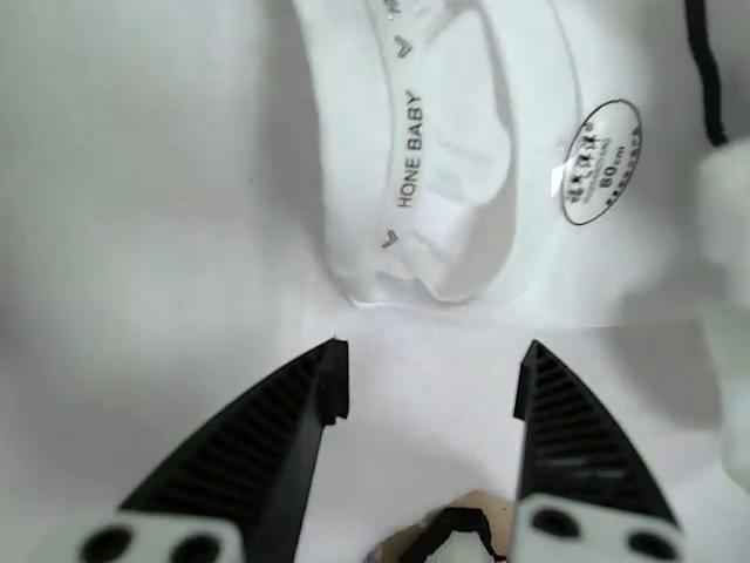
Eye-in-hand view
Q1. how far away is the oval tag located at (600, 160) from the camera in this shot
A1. 15.3 cm

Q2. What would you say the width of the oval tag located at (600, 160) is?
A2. 2.0 cm

